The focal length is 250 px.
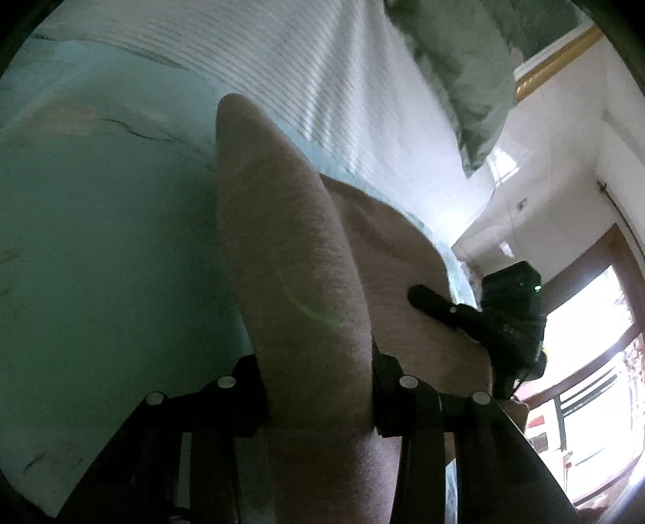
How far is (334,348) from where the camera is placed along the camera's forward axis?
0.084 meters

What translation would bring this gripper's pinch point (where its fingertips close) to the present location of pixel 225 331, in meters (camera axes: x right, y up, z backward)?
(-0.066, -0.009, -0.034)

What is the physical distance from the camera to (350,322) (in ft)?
0.298

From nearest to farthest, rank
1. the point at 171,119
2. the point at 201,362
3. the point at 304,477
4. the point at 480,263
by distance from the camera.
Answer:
the point at 304,477 < the point at 201,362 < the point at 171,119 < the point at 480,263

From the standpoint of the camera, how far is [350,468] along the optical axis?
0.229 feet

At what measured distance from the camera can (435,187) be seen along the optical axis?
58.0cm

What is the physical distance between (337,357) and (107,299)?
141 mm

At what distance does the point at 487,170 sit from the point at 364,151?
594 millimetres

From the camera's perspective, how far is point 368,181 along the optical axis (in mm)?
494

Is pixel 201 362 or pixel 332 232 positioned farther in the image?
pixel 201 362

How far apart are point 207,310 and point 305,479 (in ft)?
0.425

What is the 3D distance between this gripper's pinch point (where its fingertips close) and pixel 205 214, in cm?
14.2

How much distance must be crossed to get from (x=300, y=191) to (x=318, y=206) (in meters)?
0.011

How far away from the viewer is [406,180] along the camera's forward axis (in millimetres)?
527

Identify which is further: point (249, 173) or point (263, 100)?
point (263, 100)

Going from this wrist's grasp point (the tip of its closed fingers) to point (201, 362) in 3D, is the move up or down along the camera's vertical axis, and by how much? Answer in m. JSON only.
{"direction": "down", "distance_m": 0.025}

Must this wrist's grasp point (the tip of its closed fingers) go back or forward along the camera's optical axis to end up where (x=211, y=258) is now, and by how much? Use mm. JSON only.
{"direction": "forward", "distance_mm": 52}

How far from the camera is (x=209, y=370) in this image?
5.62 inches

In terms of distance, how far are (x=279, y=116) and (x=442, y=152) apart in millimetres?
396

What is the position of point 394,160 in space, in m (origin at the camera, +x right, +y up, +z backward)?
(0.159, 0.231, -0.470)

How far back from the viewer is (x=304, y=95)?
1.030ft

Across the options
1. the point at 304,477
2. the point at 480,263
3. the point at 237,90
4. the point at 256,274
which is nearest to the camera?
the point at 304,477

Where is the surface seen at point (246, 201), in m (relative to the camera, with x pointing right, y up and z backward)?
(-0.035, 0.033, -0.112)

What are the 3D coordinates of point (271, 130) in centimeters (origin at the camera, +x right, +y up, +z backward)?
(-2.8, 8.2, -12.8)

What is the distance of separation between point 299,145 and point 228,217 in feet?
0.959

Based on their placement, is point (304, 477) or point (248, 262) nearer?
point (304, 477)

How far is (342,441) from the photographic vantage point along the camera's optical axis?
7.3 centimetres
